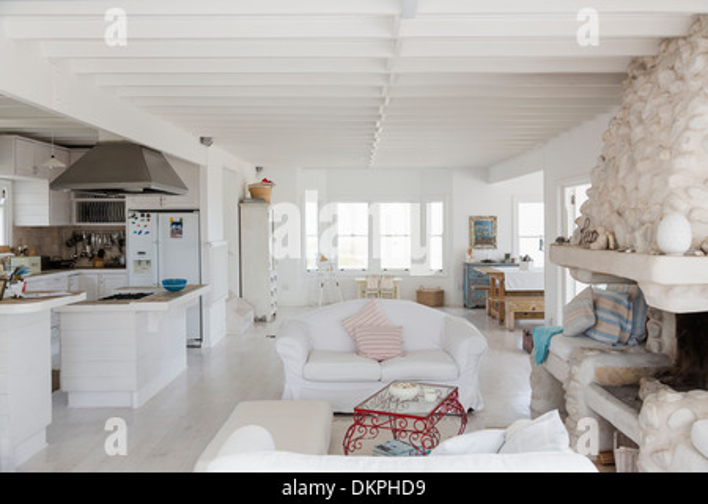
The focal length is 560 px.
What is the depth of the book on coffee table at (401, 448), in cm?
322.1
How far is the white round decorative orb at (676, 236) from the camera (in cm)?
297.5
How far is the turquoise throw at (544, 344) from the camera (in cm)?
485.9
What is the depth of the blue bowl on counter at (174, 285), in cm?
579.7
